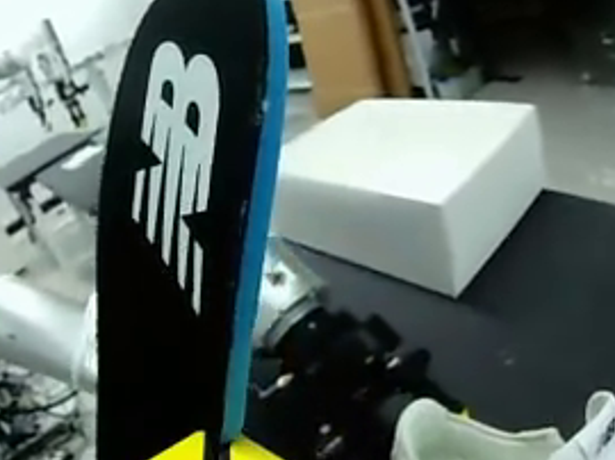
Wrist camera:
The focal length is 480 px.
[request] Find the depth of the spot at pixel (354,99). Measure in centimeters. Digits only.
[reply] 358.1
[request] What's nearer the camera in this picture, the spot at pixel (484,3) or the spot at pixel (586,429)?
[reply] spot at pixel (586,429)
[request] Quick sanity check: the spot at pixel (581,399) more than 90 cm out from the camera? Return a boolean.
[reply] False
